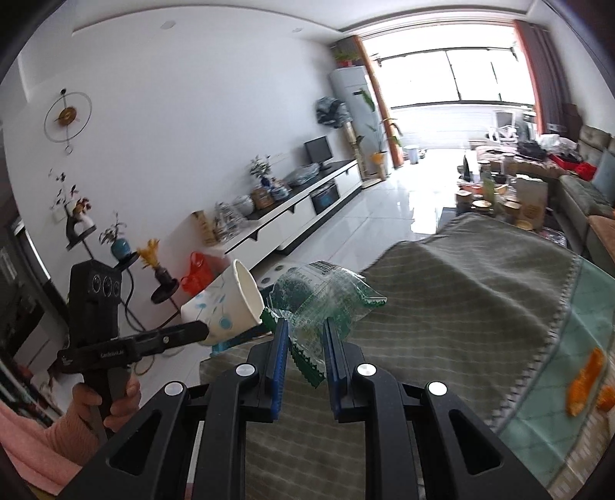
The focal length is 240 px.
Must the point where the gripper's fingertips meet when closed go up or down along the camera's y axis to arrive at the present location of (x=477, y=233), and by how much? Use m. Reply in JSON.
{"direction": "up", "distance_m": 0.083}

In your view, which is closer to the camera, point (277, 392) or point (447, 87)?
point (277, 392)

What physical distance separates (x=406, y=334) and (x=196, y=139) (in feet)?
6.434

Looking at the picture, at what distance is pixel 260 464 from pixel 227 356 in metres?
0.133

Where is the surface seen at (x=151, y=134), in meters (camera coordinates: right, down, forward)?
(-1.128, -0.965, 1.278)

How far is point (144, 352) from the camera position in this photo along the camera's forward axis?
144 mm

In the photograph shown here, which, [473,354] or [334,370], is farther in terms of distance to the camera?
[473,354]

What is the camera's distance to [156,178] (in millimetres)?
1386

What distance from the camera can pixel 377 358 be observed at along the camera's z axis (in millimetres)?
188

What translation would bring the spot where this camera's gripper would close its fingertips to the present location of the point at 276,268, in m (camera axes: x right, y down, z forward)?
(-0.214, -0.010, 1.686)

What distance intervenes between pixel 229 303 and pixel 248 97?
2.345 meters

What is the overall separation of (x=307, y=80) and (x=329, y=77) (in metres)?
0.538

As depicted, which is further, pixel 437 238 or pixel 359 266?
pixel 359 266

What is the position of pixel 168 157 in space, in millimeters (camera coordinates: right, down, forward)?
(-1008, -799, 1422)

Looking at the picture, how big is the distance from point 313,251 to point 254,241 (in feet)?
1.571

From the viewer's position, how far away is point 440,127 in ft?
10.760

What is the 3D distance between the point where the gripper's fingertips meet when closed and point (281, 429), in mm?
107

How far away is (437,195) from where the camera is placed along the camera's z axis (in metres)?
2.099

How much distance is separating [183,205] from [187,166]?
1.021 feet

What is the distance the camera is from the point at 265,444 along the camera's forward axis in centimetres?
15.3

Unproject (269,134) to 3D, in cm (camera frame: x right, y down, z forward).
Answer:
(-34.1, -129.0, 206.1)

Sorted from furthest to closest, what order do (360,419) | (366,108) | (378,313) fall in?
(366,108), (378,313), (360,419)

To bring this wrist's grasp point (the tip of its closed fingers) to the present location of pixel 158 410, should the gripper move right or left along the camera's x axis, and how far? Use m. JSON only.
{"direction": "left", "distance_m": 0.046}

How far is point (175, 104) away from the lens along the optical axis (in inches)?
53.04

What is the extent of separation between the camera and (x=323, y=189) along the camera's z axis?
218.9 cm

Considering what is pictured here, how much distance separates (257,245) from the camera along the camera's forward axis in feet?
5.680

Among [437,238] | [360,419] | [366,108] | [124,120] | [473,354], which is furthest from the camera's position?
[366,108]
